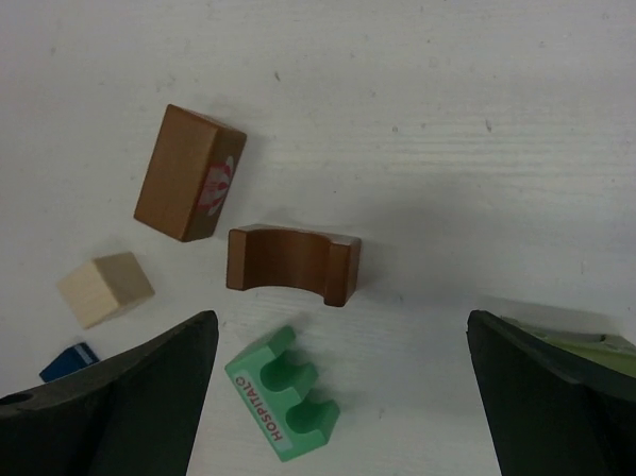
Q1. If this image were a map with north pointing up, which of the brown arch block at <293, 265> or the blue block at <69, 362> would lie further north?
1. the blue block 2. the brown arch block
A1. 2

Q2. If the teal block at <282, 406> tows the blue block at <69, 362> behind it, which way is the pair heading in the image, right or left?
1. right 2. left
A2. 1

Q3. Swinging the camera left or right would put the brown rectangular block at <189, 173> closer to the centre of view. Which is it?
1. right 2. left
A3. 2

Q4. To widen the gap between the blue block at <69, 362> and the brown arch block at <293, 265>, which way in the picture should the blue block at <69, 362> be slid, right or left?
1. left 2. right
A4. 1

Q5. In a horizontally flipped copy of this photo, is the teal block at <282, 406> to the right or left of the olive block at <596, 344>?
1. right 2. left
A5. 1

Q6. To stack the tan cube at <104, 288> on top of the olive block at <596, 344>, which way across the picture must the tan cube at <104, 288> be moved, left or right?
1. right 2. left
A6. 1

